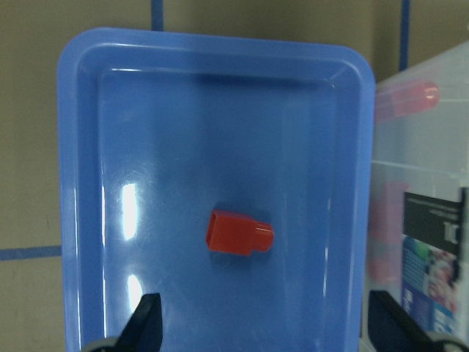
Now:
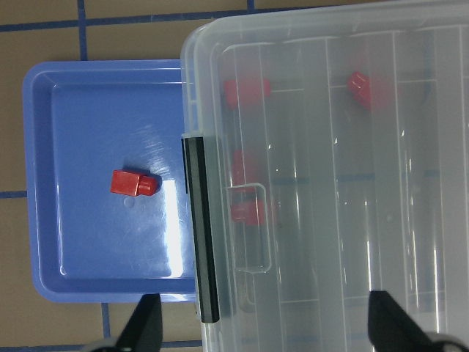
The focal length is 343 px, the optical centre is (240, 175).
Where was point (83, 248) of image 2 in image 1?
hidden
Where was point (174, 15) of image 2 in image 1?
out of view
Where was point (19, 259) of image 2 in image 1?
out of view
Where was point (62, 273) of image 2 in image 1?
out of view
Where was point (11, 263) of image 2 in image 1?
out of view
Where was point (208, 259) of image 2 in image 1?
out of view
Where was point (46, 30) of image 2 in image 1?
out of view
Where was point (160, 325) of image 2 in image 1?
on the gripper
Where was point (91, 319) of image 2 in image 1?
out of view
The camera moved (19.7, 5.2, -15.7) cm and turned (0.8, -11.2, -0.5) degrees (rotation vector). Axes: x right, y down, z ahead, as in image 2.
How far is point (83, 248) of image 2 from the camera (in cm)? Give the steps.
In image 1: hidden, so can't triangulate
Estimated depth ≈ 49.4 cm
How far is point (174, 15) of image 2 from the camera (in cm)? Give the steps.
In image 1: out of view, so can't triangulate
Estimated depth ≈ 46.1 cm
